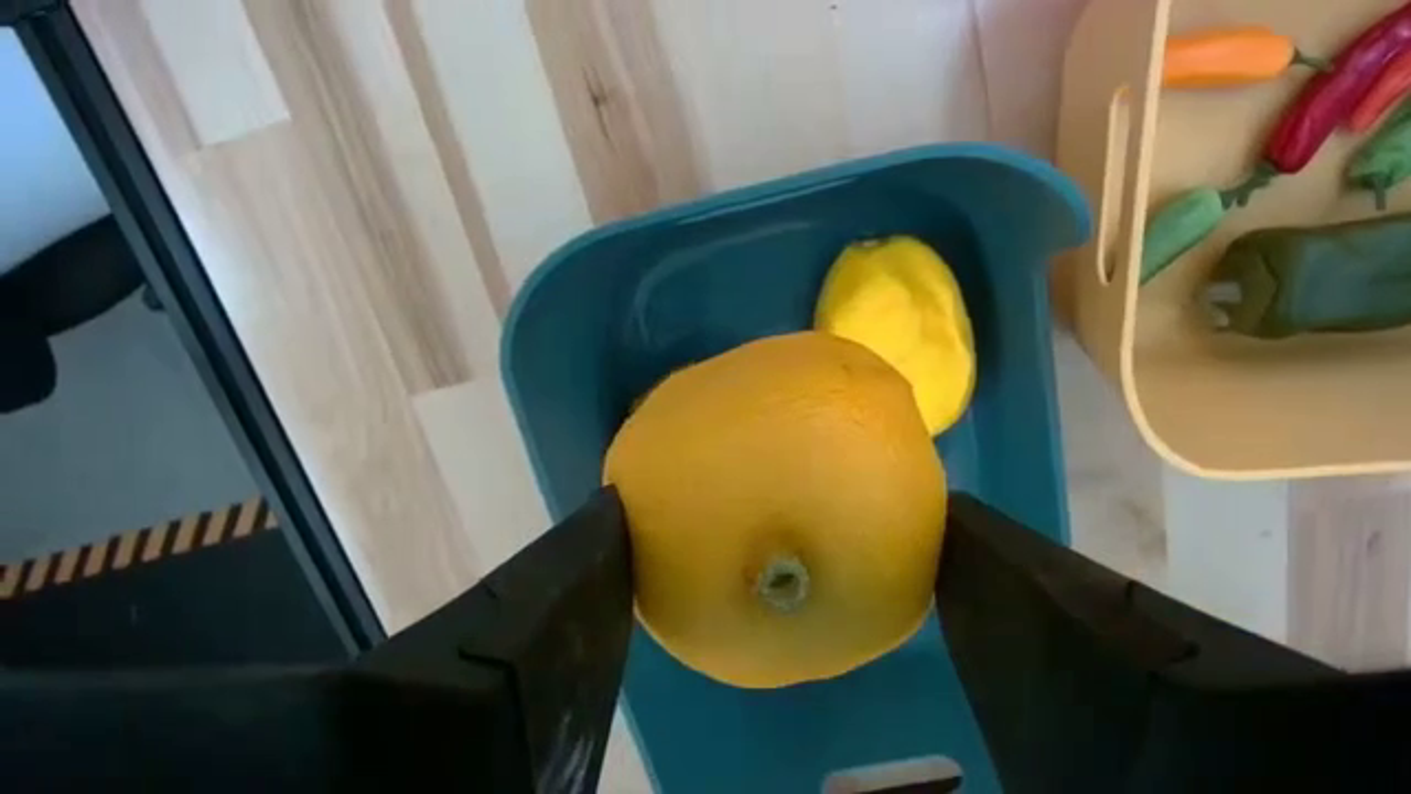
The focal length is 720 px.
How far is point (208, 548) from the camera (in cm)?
128.5
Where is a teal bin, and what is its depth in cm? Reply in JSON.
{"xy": [662, 287], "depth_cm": 24.5}
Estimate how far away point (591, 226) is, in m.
0.242
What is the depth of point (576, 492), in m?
0.201
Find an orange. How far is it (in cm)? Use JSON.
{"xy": [772, 512], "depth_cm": 9.0}
